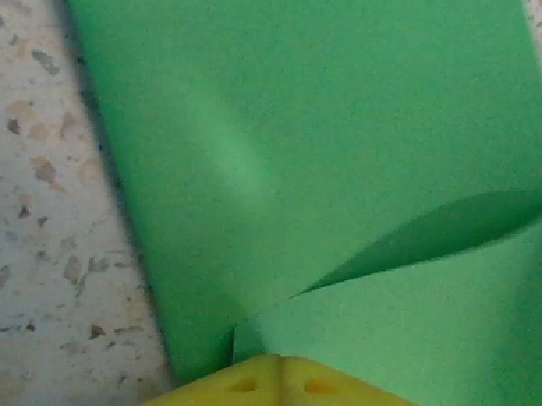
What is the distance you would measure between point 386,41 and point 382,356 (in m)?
0.060

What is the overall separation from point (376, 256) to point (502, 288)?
40mm

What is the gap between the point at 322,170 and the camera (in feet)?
0.313

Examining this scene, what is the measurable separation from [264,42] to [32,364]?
59 mm

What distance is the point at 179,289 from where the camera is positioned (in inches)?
3.31

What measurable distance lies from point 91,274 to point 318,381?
37 mm

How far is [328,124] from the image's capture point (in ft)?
0.314

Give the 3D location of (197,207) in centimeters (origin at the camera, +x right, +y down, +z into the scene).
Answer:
(-1.1, 0.1, 8.4)

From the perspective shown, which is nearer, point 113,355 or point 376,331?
point 113,355

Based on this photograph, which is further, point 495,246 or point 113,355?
point 495,246

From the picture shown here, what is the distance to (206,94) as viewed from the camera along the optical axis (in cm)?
8.3

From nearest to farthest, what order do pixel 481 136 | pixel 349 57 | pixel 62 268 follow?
pixel 62 268 → pixel 349 57 → pixel 481 136

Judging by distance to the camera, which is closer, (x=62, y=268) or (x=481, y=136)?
(x=62, y=268)

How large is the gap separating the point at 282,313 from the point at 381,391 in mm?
23

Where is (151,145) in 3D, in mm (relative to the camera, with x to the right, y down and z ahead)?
(-18, -8, 79)

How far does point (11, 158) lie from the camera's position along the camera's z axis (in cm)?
7.1

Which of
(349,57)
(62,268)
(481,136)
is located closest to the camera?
(62,268)

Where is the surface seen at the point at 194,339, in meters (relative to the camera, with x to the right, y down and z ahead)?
(-0.012, 0.022, 0.086)

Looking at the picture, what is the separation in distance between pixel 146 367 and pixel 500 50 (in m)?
0.098

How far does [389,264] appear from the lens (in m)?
0.106

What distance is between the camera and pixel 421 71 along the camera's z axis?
0.349ft

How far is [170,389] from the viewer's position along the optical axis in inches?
3.39

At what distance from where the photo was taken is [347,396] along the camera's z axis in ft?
0.251
